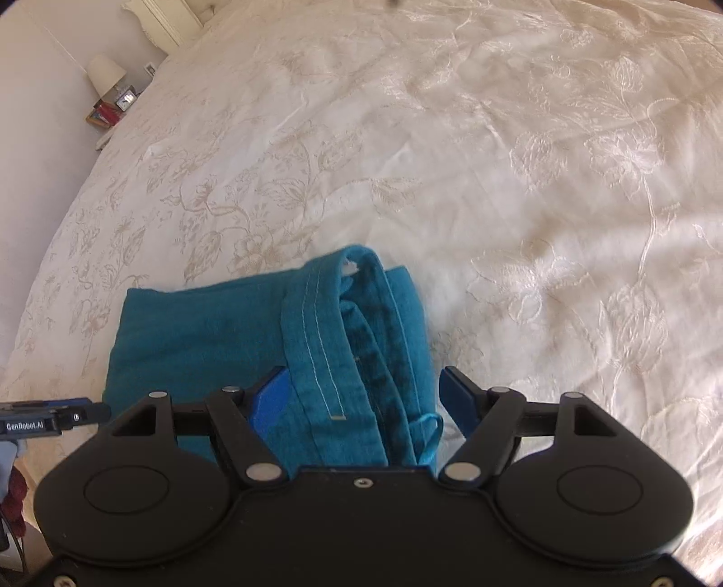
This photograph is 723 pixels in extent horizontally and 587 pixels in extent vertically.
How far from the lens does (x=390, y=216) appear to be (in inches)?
10.60

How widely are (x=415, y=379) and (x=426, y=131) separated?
0.241 metres

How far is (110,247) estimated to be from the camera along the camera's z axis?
44.3 cm

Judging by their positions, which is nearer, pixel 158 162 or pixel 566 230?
pixel 566 230

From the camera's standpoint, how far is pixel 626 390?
0.499 ft

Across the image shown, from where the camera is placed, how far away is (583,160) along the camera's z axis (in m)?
0.226

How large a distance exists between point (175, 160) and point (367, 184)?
1.266 feet

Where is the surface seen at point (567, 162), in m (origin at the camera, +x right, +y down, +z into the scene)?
(0.167, -0.111, 0.232)

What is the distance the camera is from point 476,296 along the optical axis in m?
0.213

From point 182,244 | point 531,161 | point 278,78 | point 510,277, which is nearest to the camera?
point 510,277

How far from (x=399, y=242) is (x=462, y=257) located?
50 millimetres

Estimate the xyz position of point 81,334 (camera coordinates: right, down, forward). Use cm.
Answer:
(-44.4, 6.0, 38.6)

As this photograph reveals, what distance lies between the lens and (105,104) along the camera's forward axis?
115.5 cm

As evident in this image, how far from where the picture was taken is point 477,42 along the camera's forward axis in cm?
35.1

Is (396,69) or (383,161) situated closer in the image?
(383,161)

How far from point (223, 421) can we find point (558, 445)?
79mm

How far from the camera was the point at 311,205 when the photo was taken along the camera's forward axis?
30.4 centimetres
